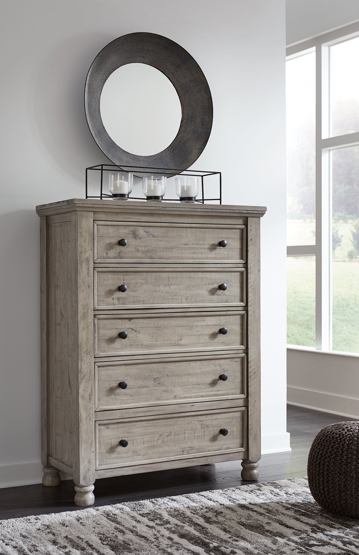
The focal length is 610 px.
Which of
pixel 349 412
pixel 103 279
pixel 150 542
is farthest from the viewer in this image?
pixel 349 412

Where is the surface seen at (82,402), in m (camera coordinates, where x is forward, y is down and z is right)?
(2.37, 0.49, -0.38)

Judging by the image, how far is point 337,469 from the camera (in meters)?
2.18

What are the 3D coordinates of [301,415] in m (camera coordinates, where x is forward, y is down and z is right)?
(4.18, 0.95, 0.83)

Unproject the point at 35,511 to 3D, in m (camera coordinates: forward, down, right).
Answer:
(2.36, 0.91, -0.56)

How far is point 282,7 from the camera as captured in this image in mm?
3371

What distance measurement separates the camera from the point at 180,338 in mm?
2588

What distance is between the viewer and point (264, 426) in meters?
3.28

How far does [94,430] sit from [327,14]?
3.26m

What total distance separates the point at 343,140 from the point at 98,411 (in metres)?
2.88

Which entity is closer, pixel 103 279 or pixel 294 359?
pixel 103 279

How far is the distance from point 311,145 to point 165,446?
9.80 ft

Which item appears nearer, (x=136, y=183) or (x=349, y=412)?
(x=136, y=183)

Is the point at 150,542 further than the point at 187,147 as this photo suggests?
No

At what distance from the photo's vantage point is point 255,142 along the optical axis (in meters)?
3.29

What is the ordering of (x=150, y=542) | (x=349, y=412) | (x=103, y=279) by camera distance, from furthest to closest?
(x=349, y=412) → (x=103, y=279) → (x=150, y=542)

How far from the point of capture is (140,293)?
250cm

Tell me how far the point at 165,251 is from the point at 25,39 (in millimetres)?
1159

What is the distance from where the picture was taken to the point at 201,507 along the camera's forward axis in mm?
2369

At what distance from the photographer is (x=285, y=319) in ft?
10.8

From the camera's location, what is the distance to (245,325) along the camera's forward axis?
2742 mm

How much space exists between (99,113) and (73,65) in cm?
25

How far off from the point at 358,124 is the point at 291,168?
73 centimetres
